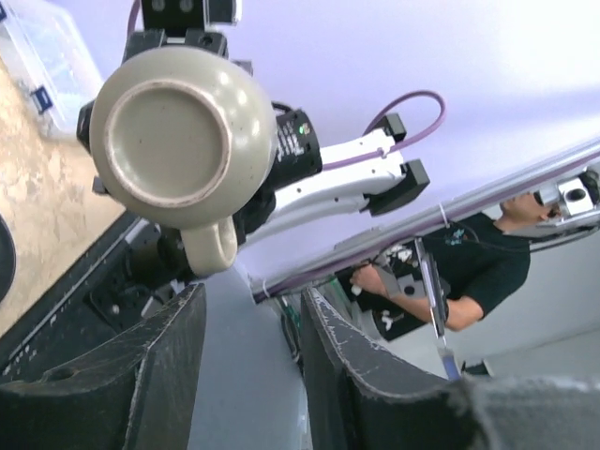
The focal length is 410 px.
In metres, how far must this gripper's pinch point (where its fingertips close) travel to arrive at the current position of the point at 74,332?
0.360

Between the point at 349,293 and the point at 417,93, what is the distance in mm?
932

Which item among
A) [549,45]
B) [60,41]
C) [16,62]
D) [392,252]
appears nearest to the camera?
[16,62]

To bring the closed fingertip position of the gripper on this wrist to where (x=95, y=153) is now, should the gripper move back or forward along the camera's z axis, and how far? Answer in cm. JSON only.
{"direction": "back", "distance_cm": 1.9}

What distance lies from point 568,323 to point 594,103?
234.0 cm

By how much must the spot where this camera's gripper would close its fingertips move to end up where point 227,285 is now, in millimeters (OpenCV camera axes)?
(-123, 91, 622)

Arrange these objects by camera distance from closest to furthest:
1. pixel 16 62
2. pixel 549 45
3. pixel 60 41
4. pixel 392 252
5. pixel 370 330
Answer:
pixel 16 62 → pixel 60 41 → pixel 549 45 → pixel 392 252 → pixel 370 330

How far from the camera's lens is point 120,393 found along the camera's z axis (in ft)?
0.197

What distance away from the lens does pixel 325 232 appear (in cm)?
81.3

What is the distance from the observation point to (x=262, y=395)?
723mm

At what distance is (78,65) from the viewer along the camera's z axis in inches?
21.78

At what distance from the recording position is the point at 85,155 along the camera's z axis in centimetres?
55.2

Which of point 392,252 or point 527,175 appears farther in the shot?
point 392,252

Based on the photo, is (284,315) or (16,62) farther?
(284,315)

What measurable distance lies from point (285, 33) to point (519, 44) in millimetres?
371

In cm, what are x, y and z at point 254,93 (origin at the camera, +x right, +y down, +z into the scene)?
(-1.6, -4.4, 13.5)

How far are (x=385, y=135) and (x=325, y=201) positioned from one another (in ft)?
0.341

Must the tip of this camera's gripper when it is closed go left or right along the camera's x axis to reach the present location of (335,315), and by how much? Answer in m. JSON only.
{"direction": "right", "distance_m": 0.027}

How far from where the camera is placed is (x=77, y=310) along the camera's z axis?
1.412 feet

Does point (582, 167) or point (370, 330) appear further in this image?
point (370, 330)

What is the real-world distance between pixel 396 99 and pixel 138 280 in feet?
1.637

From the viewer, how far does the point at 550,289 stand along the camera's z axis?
2.465 metres

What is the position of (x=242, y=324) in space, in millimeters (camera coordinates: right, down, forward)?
(-111, 190, 764)

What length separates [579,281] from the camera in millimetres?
2426

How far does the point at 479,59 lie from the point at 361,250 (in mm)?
378

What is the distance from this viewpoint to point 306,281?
83.3 centimetres

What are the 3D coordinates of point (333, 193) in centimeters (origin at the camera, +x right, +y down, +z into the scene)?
(3.5, -3.4, 43.8)
